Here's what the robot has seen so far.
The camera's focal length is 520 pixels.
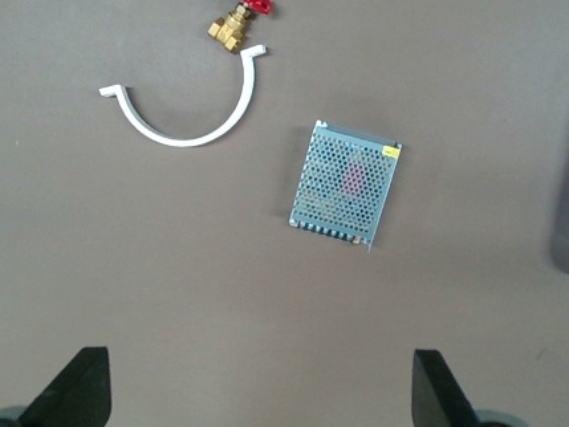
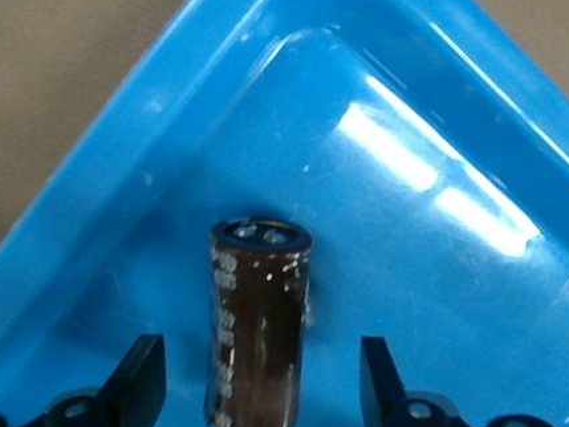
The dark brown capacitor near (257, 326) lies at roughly 13.7 centimeters from the camera.
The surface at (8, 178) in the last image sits 15.1 centimeters from the camera.
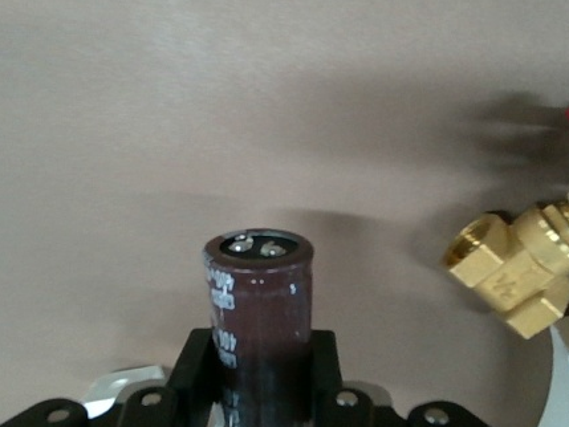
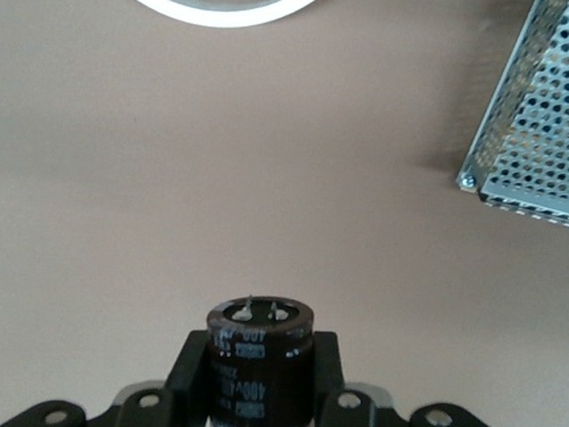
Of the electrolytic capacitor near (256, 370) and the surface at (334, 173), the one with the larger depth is the surface at (334, 173).
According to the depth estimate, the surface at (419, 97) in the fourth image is 27.8 centimeters from the camera.
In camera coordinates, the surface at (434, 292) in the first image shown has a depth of 63.9 centimeters.
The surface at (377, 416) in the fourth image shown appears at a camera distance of 12.0 centimeters.
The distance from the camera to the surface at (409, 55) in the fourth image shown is 26.7 centimeters.
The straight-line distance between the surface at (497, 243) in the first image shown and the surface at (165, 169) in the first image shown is 41.5 centimeters.
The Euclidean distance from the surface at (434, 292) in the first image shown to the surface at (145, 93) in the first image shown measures 42.8 centimeters.
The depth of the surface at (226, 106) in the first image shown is 60.8 centimeters.
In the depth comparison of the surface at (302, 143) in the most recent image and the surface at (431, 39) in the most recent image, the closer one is the surface at (431, 39) in the most recent image.
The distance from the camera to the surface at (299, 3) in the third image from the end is 12.8 centimeters.
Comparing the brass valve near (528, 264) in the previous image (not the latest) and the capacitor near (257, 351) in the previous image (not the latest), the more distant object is the brass valve.
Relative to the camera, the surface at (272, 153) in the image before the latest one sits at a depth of 18.7 centimeters.
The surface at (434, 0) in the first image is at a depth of 56.4 centimeters.
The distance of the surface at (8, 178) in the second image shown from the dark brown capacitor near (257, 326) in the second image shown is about 8.5 centimeters.
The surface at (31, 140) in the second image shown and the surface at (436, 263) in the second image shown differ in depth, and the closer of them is the surface at (31, 140) in the second image shown.
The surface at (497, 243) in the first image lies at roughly 62.0 centimeters from the camera.
